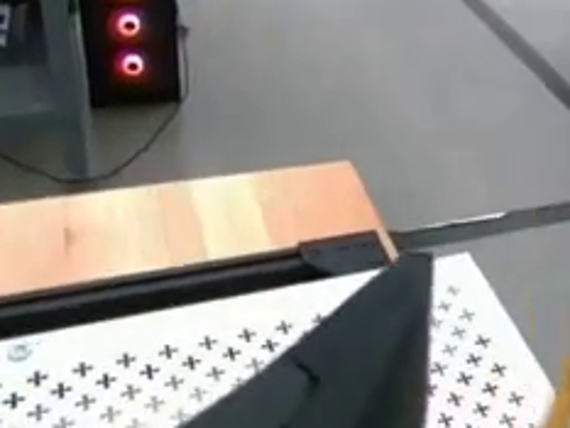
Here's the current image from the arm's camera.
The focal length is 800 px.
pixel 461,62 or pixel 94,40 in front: Pixel 94,40.
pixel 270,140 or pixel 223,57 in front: Pixel 270,140.
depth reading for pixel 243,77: 8.1 feet.
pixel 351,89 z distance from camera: 8.0 feet.
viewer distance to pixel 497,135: 7.4 feet.
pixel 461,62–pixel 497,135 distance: 1.4 feet.
